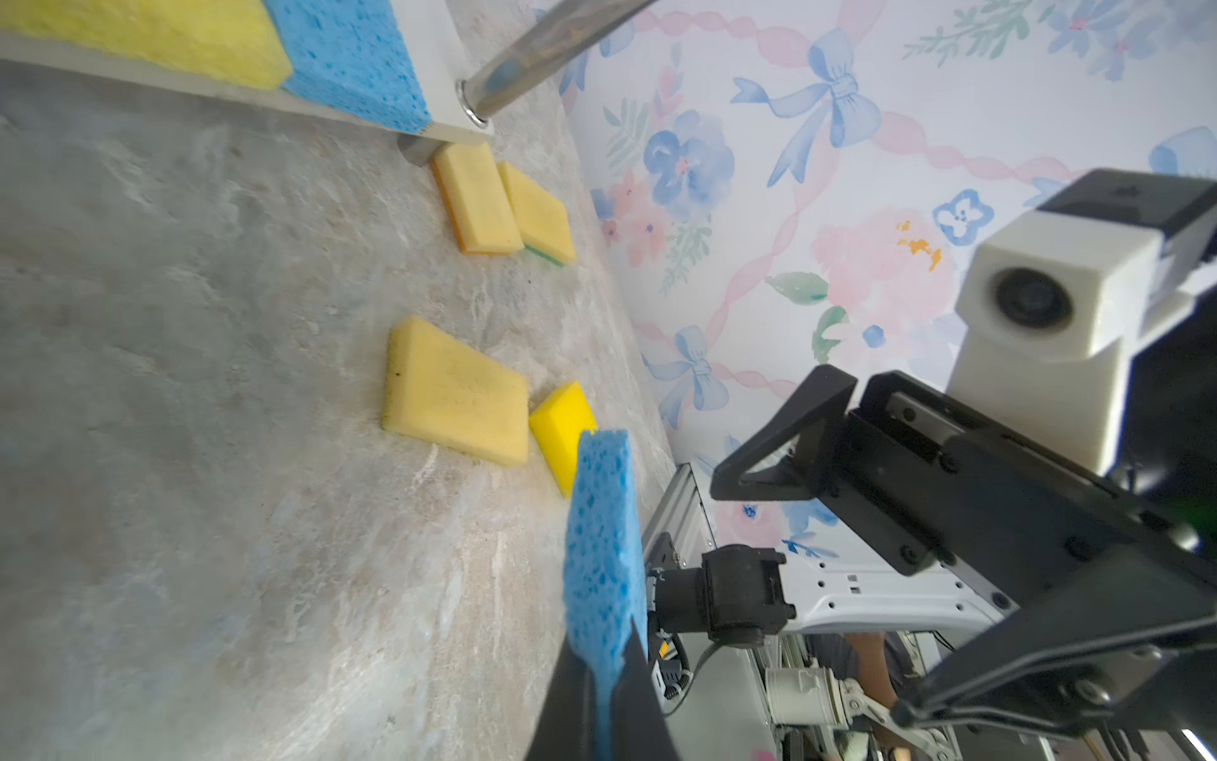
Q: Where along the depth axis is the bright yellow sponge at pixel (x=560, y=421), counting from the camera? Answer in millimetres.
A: I'd say 382 millimetres.
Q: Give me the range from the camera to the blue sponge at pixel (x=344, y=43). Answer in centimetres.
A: Roughly 19.5 centimetres from the viewpoint.
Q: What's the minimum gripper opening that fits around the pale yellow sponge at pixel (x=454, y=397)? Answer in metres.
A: Roughly 0.069 metres.
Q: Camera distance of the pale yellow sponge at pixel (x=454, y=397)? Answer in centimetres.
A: Its depth is about 28.3 centimetres.
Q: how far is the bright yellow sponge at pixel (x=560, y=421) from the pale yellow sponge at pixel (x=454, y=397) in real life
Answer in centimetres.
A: It comes to 11.8 centimetres.
